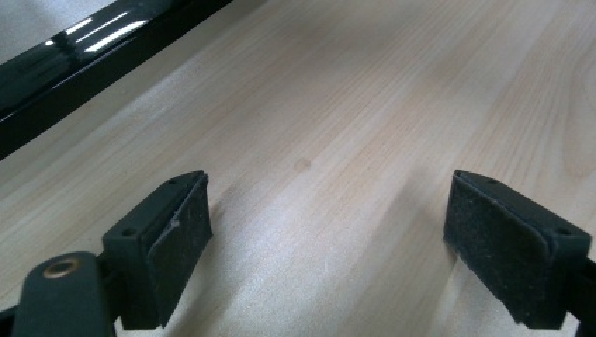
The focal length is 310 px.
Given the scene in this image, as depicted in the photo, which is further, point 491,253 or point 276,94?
point 276,94

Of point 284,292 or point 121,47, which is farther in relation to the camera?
point 121,47

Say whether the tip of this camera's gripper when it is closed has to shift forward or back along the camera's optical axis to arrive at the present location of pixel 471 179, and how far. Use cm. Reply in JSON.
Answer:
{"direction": "back", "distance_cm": 3.6}

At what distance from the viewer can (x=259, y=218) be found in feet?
0.349

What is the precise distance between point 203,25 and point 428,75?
114 mm

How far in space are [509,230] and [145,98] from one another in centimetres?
13.7

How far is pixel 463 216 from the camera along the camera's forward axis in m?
0.078

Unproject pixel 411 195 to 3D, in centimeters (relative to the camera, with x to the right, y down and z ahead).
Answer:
(4.1, 1.0, 11.0)

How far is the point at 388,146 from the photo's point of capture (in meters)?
0.121

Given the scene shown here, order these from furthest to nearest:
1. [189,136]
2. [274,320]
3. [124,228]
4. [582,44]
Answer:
[582,44] > [189,136] > [274,320] > [124,228]

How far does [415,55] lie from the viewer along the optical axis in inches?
5.72

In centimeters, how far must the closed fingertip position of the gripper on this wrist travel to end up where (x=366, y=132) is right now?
3.0

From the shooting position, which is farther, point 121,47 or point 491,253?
point 121,47

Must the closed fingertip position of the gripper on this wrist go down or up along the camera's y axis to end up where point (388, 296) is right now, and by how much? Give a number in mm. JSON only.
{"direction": "down", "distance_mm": 32}

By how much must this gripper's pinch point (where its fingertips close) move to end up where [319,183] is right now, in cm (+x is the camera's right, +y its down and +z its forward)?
(-0.2, -0.2, -0.1)

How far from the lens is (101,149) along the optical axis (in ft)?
0.392

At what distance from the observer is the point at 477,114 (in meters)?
0.128

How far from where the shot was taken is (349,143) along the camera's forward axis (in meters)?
0.121

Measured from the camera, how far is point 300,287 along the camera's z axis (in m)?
0.095

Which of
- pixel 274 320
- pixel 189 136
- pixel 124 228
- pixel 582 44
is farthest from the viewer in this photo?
pixel 582 44

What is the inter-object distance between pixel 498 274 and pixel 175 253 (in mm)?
74

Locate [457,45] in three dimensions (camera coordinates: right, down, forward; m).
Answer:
(0.078, -0.061, 0.149)

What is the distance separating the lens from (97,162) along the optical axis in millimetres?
117

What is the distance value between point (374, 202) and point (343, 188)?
12mm

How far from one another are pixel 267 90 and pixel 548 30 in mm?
147

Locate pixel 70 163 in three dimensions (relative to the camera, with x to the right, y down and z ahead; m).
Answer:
(-0.087, -0.002, 0.116)

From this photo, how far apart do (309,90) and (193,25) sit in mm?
73
